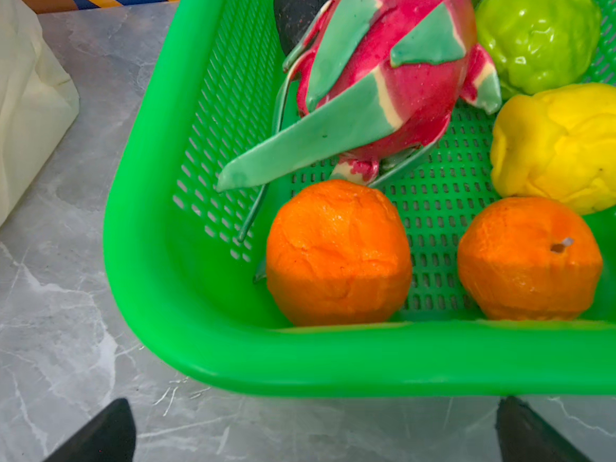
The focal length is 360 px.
Is it more than 30 centimetres from the camera to the spot at (238, 229)? (Y/N)
N

Is the spot at (255, 132) farther from the camera than the spot at (552, 110)? (Y/N)
Y

In this image, which is closer: the spot at (612, 272) or the spot at (157, 19)?
The spot at (612, 272)

Is the spot at (18, 322) in excess of 15 centimetres from the lens? (Y/N)
Y

How far away does the spot at (113, 333) sit from the point where this was shot?
Approx. 21.3 centimetres

How far do you reckon the spot at (552, 110) is from the spot at (255, 132)?
Approx. 16.0 centimetres

